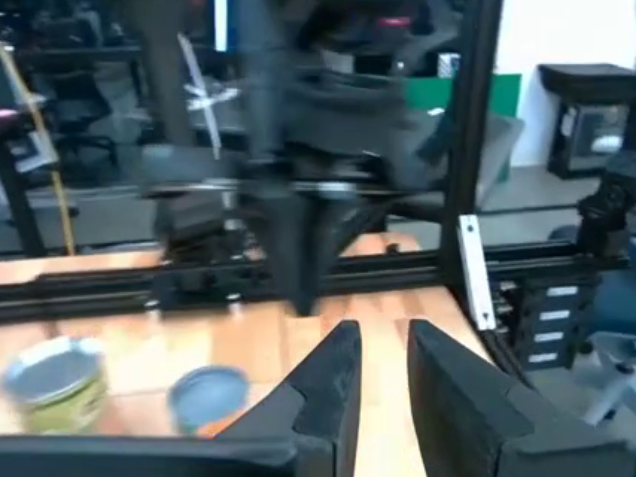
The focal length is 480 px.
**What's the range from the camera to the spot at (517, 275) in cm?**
~70.2 cm

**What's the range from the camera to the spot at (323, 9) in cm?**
~24.8 cm

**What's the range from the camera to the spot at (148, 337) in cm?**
~61.2 cm

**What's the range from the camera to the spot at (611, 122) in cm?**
~325.4 cm

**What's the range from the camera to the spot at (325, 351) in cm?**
~8.7 cm

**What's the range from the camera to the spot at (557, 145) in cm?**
~349.7 cm

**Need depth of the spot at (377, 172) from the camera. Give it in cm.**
~29.6 cm

